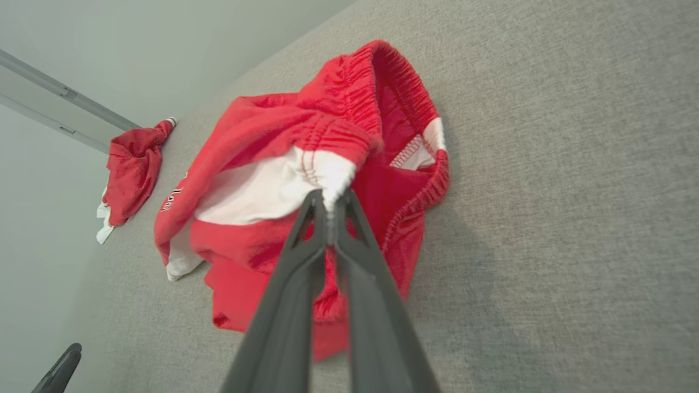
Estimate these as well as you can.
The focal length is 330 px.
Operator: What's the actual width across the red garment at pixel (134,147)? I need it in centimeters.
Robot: 7.4
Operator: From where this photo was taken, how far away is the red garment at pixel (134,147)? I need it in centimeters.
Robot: 50.2
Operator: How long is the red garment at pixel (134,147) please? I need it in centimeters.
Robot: 15.7
